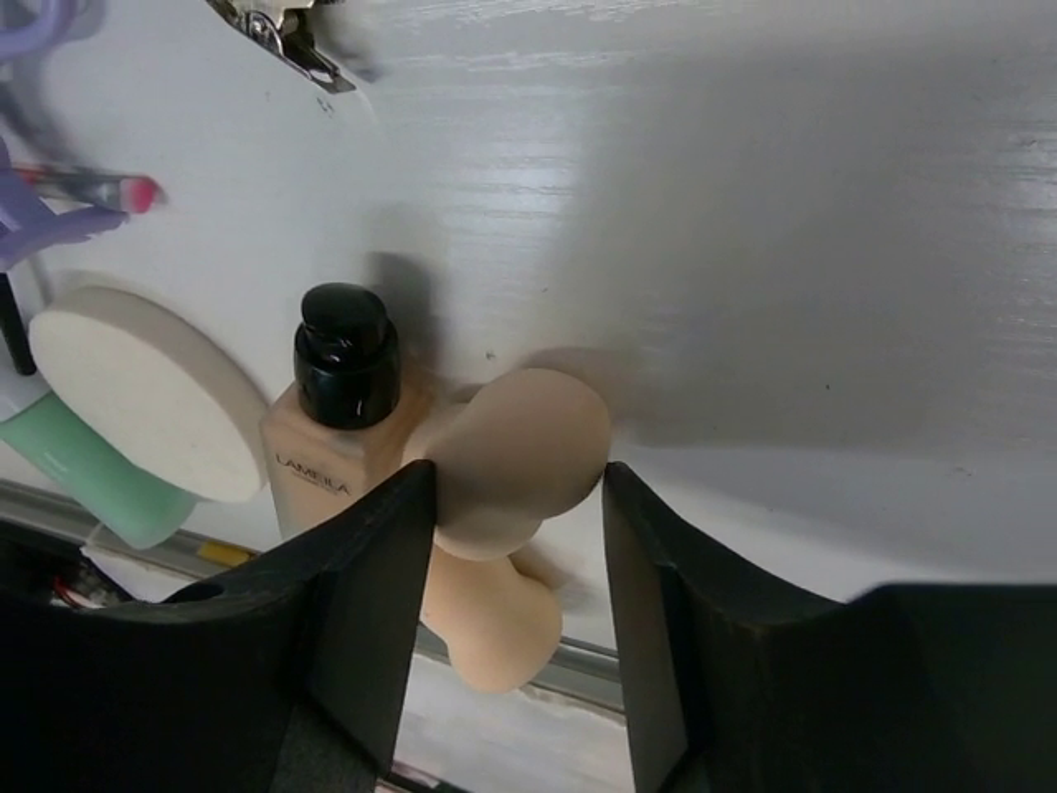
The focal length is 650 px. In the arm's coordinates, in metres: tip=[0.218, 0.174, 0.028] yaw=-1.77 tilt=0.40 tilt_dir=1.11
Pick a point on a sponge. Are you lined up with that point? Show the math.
Sponge: pixel (511, 453)
Going straight down, the gripper lands at: (517, 475)
Offset right in the picture ≈ 0.003 m
Offset up in the picture ≈ 0.019 m
Picture right, in the arm's axes = (cos(yaw), sin(yaw)) = (cos(-1.77), sin(-1.77)) = (-0.198, -0.980)
Picture up, in the arm's axes = (-sin(yaw), cos(yaw)) = (0.980, -0.198)
Move = offset right × picture right + offset up × picture up = 0.003 × (-0.198, -0.980) + 0.019 × (0.980, -0.198) = (0.018, -0.007) m
New position = tip + move = (0.218, 0.174) + (0.018, -0.007) = (0.236, 0.167) m
Distance to move = √(0.018² + (-0.007)²) = 0.019 m
Lined up (within 0.02 m)? 0.019 < 0.02, so yes
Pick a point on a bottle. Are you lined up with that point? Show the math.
Bottle: pixel (339, 420)
Going straight down, the gripper lands at: (517, 475)
Offset right in the picture ≈ -0.041 m
Offset up in the picture ≈ 0.010 m
Picture right, in the arm's axes = (cos(yaw), sin(yaw)) = (cos(-1.77), sin(-1.77)) = (-0.198, -0.980)
Picture up, in the arm's axes = (-sin(yaw), cos(yaw)) = (0.980, -0.198)
Move = offset right × picture right + offset up × picture up = -0.041 × (-0.198, -0.980) + 0.010 × (0.980, -0.198) = (0.018, 0.038) m
New position = tip + move = (0.218, 0.174) + (0.018, 0.038) = (0.236, 0.212) m
Distance to move = √(0.018² + 0.038²) = 0.042 m
Lined up (within 0.02 m)? 0.042 ≥ 0.02, so no
